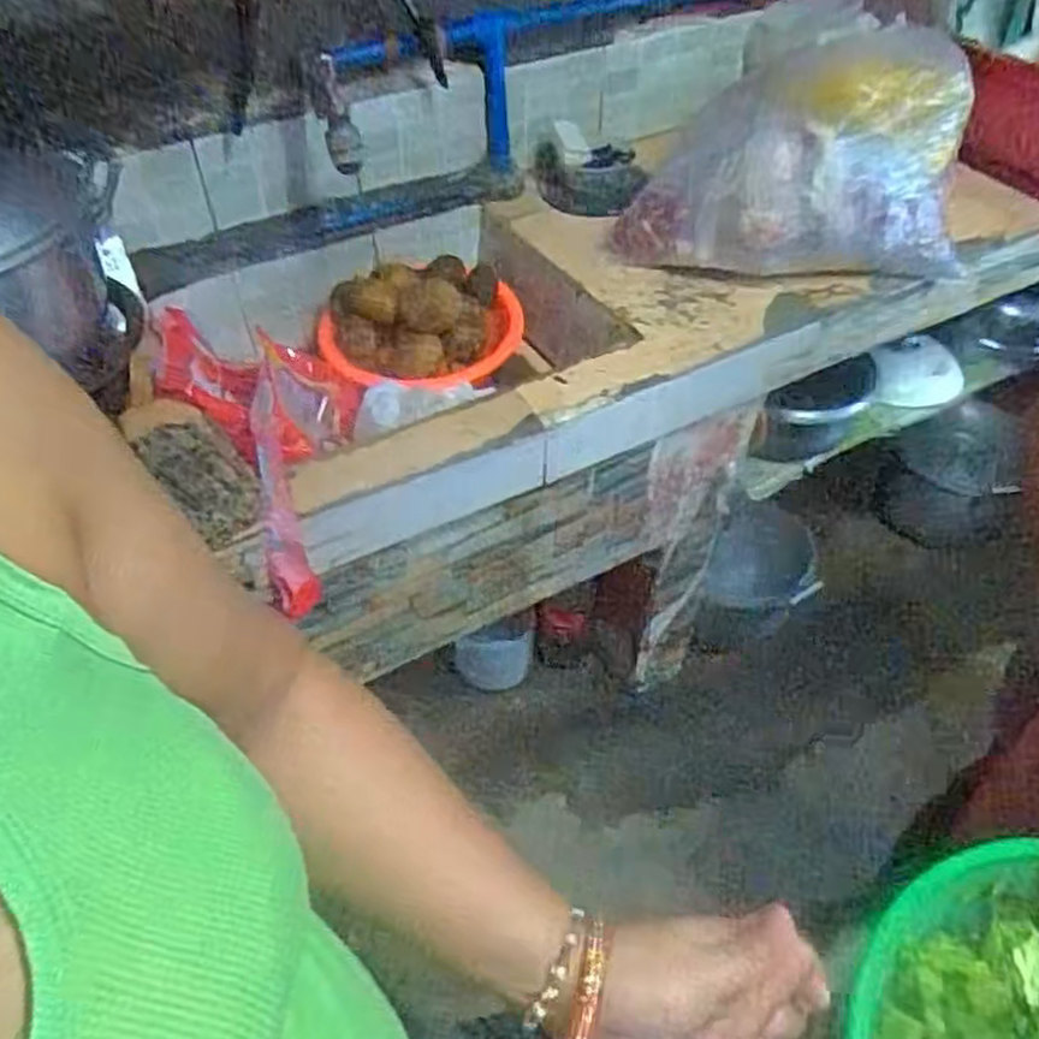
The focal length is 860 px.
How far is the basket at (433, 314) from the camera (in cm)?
113.8
